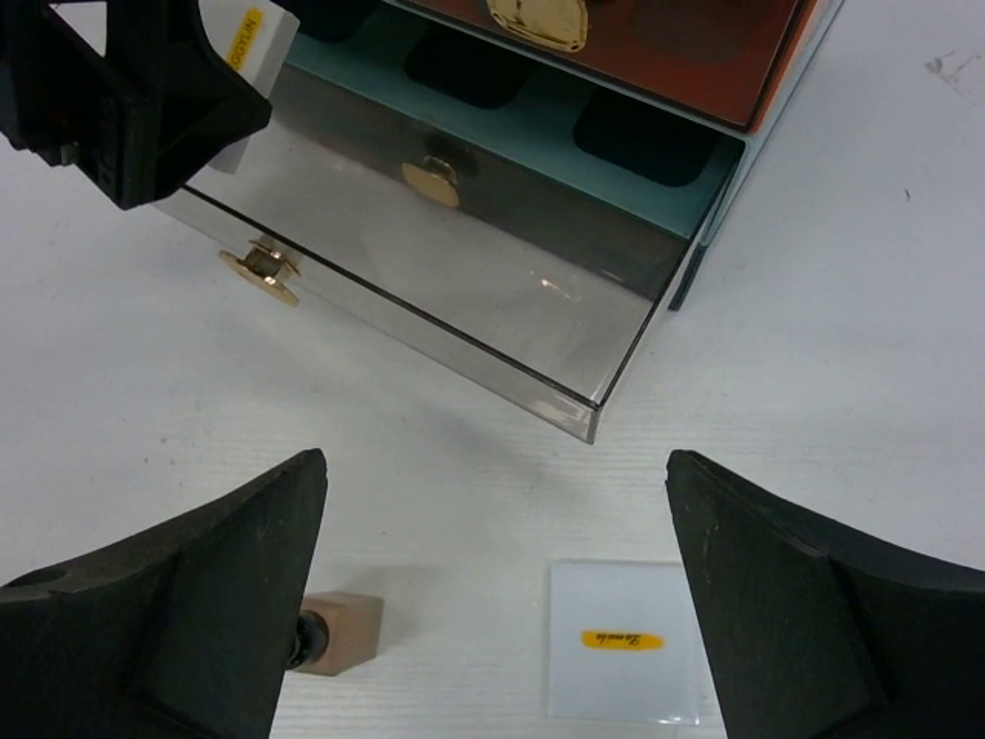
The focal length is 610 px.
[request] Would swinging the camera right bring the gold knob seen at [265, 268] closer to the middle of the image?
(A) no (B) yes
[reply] A
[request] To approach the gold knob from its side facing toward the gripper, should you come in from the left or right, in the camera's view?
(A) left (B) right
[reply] B
